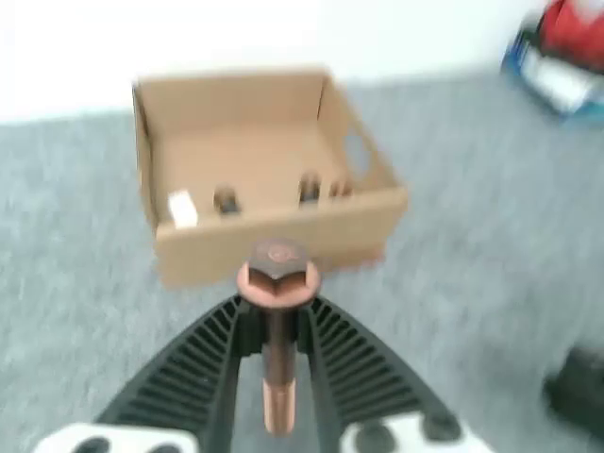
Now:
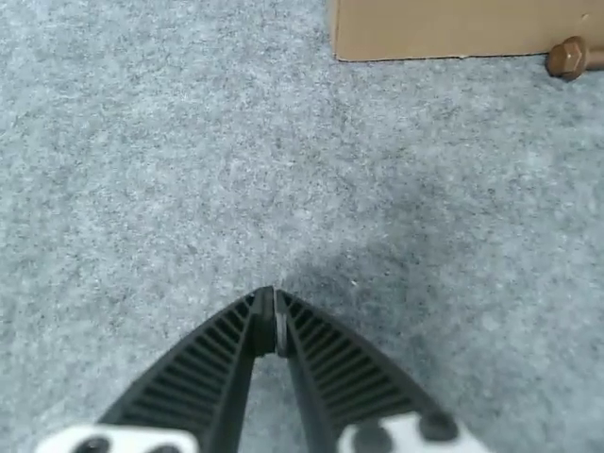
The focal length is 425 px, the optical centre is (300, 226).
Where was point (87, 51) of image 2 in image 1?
out of view
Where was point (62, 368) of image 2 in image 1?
out of view
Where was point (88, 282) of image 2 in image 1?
out of view
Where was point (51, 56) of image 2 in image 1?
out of view
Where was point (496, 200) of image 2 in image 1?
hidden
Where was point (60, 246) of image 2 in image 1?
out of view
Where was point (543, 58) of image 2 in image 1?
hidden
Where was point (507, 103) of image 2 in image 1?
hidden
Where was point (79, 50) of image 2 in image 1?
out of view
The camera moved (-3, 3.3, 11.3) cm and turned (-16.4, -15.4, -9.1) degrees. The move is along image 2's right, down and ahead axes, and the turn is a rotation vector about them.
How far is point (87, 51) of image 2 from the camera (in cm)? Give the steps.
Same point in image 1: out of view, so can't triangulate
Depth by eye ≈ 22.9 cm
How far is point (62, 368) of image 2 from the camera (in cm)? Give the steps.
Same point in image 1: out of view, so can't triangulate
Depth by eye ≈ 16.3 cm
